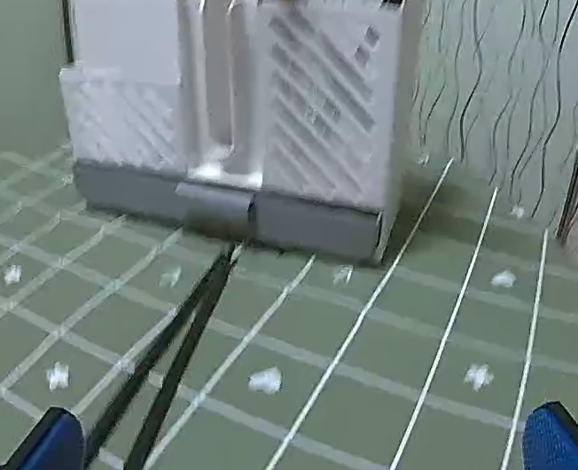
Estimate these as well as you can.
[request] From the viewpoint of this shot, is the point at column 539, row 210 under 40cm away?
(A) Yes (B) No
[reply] (B)
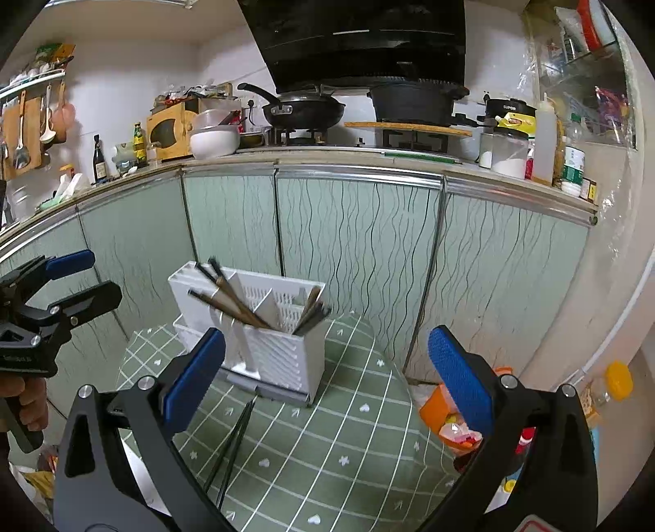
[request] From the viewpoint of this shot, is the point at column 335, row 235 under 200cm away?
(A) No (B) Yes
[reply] (B)
